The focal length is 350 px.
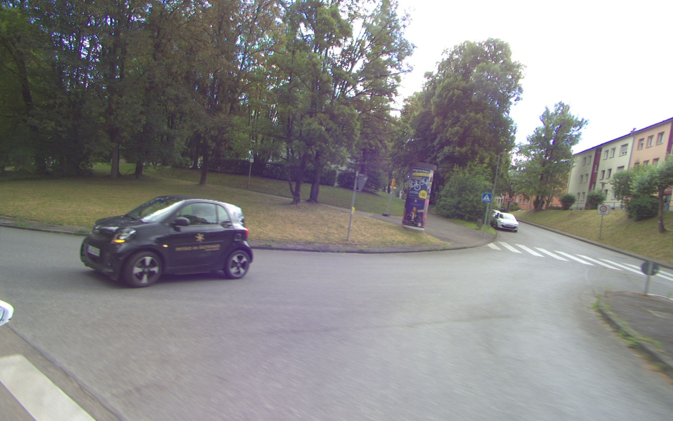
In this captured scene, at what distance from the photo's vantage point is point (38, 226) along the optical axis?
1081 cm

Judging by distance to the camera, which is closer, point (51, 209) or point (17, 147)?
point (51, 209)

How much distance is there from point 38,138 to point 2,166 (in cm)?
311

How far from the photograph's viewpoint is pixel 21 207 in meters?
13.0

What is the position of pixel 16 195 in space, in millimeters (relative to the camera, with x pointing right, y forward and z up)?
(-14276, 15345, 1053)

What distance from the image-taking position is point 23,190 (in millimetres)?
17049

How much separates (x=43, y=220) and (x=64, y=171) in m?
15.2

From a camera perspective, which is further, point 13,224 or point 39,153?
point 39,153

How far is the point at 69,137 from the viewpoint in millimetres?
23427

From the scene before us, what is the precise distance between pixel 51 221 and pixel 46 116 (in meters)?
12.2

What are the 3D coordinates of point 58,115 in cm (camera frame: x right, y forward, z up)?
(-1596, 1976, 572)

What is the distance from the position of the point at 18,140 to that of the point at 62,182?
3721 millimetres

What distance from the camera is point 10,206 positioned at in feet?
42.7

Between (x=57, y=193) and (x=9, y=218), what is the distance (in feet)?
18.8

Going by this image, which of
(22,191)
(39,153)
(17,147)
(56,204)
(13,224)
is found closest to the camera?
(13,224)

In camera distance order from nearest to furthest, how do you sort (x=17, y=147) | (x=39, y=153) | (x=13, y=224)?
(x=13, y=224) → (x=17, y=147) → (x=39, y=153)

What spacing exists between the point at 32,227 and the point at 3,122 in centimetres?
1547

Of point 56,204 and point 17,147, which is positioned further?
point 17,147

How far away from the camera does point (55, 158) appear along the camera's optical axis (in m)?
22.7

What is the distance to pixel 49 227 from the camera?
10906 mm

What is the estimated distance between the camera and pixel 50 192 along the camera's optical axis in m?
16.8

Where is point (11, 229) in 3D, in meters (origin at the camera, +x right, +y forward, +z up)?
(-9.72, 10.30, -0.28)

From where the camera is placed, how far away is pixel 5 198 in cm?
1427
